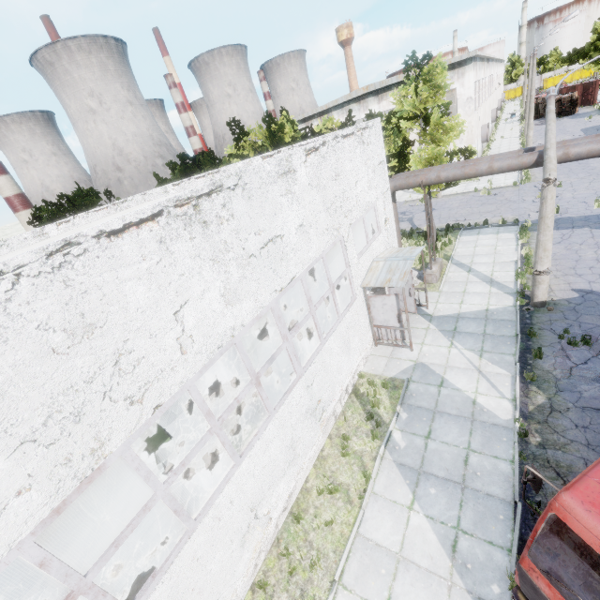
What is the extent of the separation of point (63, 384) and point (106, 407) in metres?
0.66

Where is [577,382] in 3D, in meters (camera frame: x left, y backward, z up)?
(-8.01, -8.65, -2.39)

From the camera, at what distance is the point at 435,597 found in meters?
5.80

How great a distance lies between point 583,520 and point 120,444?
19.6 feet

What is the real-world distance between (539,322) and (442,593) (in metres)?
9.36

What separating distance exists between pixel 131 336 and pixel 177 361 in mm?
910

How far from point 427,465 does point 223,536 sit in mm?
5266

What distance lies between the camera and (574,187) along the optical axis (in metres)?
20.6

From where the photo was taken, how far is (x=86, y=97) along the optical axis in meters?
78.9

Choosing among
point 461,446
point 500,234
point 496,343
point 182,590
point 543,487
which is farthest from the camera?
point 500,234

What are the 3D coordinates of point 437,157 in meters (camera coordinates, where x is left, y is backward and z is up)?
(-6.90, -15.06, 7.13)

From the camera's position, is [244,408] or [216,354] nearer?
[216,354]

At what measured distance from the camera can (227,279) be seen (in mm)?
5867

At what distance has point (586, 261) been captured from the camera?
13.4m

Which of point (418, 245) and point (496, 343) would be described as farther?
point (418, 245)

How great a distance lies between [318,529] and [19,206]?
91.3 metres

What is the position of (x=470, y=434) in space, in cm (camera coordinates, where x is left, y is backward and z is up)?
(-470, -829, -372)

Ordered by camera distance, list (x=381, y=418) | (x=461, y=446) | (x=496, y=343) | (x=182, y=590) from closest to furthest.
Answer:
(x=182, y=590) → (x=461, y=446) → (x=381, y=418) → (x=496, y=343)

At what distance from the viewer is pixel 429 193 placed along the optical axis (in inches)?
565

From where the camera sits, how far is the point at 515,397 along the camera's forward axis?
29.0 feet

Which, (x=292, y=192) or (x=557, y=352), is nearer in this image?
(x=292, y=192)

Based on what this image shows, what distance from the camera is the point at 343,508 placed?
7598 mm

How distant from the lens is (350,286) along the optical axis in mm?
10641
